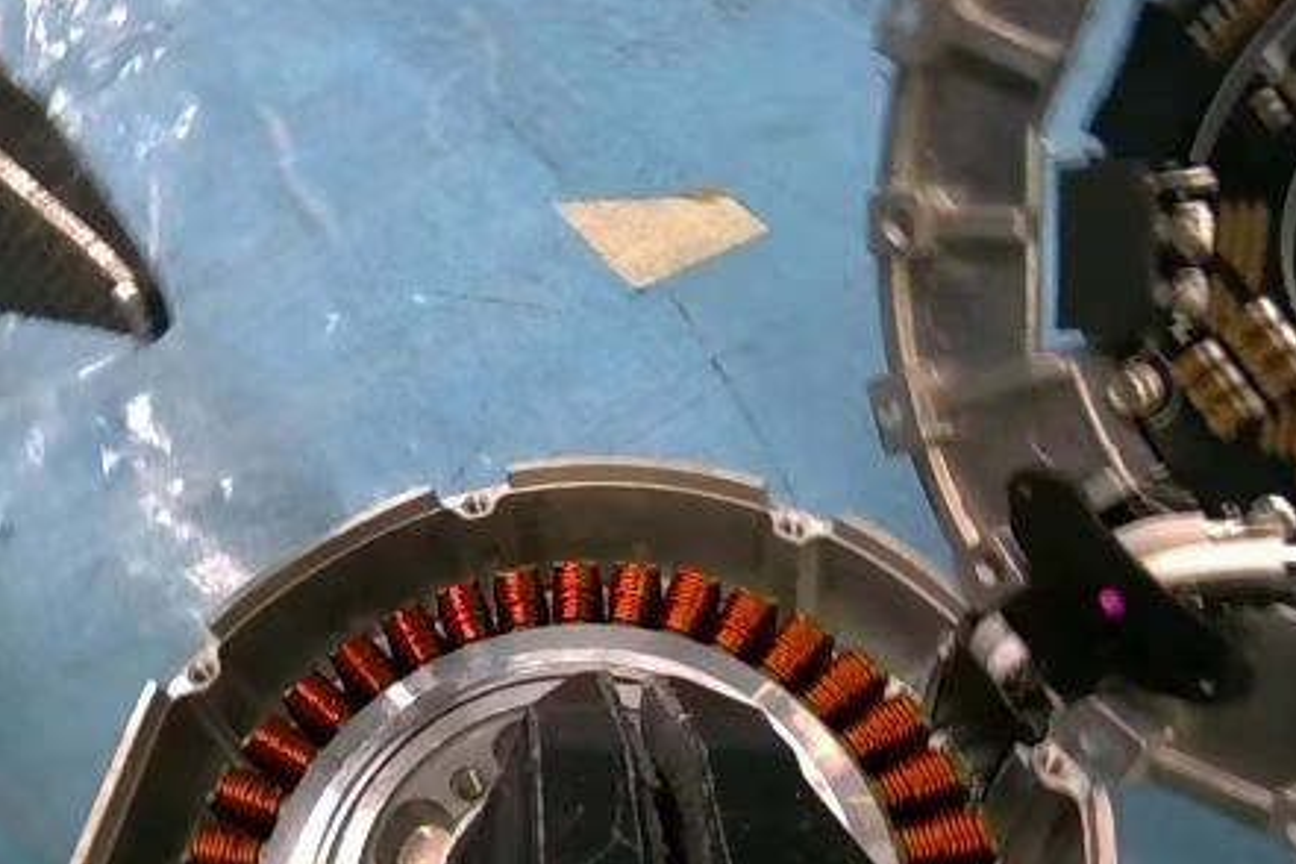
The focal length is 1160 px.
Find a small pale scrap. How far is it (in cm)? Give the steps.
Pixel: (648, 239)
Endpoints: (592, 245), (764, 232)
Apparent span = sqrt((764 - 592)^2 + (245 - 232)^2) = 172 px
Actual span: about 2.8 cm
Distance from the camera = focal length * actual span / apparent span = 1160 * 2.8 / 172 = 18.9 cm
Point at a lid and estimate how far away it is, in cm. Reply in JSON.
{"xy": [1241, 348], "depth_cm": 8.3}
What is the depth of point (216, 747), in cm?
11.9
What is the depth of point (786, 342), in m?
0.171
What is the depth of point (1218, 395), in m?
0.085
